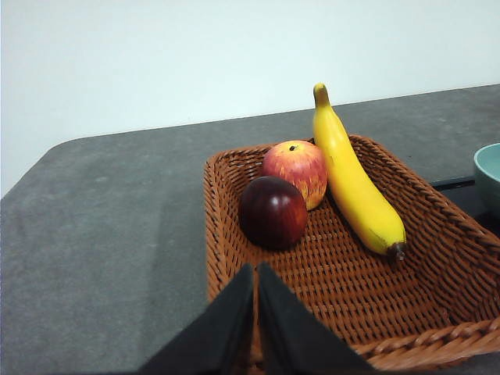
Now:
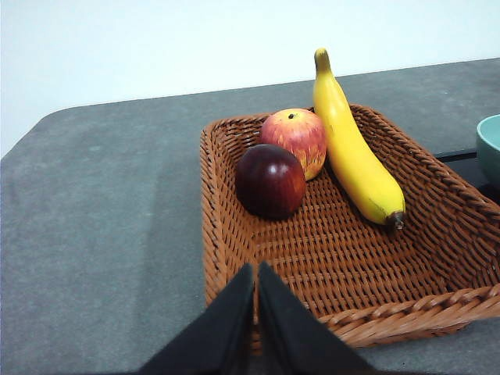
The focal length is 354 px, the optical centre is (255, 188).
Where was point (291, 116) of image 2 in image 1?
[291, 148]
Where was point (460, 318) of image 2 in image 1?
[462, 352]
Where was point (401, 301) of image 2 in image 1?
[404, 333]
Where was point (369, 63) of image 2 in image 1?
[368, 92]
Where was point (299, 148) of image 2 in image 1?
[300, 179]
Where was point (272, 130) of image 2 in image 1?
[273, 162]
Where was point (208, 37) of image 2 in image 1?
[212, 70]
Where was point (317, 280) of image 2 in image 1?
[320, 312]
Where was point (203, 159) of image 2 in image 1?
[207, 191]
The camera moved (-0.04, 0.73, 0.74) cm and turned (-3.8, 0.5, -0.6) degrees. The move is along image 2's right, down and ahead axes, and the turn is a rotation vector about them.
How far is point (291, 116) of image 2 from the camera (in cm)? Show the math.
Match in image 1: (291, 148)
Lens distortion: small
With the camera's turn undone = (291, 148) rotated by (3.8, -0.5, 0.6) degrees = (289, 124)
Parallax in y = 124 − 116 = 8 px, too small to triangulate
Depth ≈ 35.1 cm
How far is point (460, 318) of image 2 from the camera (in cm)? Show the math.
Match in image 1: (462, 352)
Lens distortion: small
With the camera's turn undone = (462, 352) rotated by (3.8, -0.5, 0.6) degrees = (451, 326)
Parallax in x = 451 − 460 = -9 px, too small to triangulate
Depth ≈ 17.6 cm
